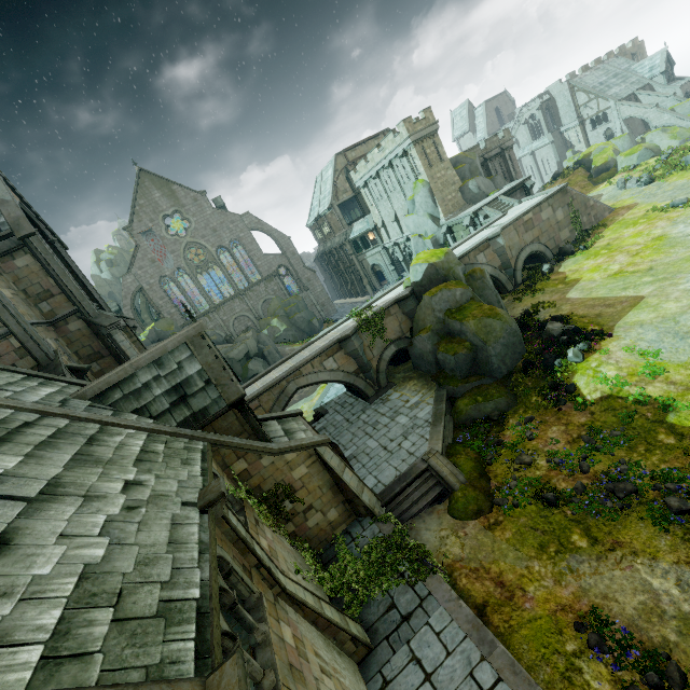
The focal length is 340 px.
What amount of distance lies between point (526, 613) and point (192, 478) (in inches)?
393

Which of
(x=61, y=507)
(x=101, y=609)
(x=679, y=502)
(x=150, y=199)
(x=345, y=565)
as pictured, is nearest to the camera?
(x=101, y=609)

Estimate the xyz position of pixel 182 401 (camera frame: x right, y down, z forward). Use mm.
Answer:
(-6110, 2132, 12992)

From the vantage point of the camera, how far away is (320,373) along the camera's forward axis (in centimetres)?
2220

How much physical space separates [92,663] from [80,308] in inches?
689

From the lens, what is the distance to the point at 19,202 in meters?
17.6

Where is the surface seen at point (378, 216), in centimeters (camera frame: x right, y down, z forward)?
(467, -1773, 4747)

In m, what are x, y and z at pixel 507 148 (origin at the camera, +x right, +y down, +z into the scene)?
(19.94, -24.18, 42.41)

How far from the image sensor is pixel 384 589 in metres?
11.2

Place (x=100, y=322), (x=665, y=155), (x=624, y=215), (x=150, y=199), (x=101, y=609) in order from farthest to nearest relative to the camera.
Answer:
1. (x=150, y=199)
2. (x=665, y=155)
3. (x=624, y=215)
4. (x=100, y=322)
5. (x=101, y=609)

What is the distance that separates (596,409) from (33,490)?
1844cm

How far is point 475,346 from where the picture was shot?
63.0 feet

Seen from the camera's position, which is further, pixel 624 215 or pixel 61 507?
pixel 624 215

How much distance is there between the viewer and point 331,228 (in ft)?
183

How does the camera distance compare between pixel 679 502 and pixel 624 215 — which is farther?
pixel 624 215

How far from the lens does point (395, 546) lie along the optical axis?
12.6 meters

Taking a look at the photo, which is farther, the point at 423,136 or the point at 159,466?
the point at 423,136

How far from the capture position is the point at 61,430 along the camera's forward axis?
9.66 m

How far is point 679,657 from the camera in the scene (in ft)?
25.5

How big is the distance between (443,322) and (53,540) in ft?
63.1

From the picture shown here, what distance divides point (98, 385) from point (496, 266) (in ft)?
87.0

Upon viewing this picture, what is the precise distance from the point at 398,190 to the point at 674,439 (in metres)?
37.1

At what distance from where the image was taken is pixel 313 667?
7.65 m
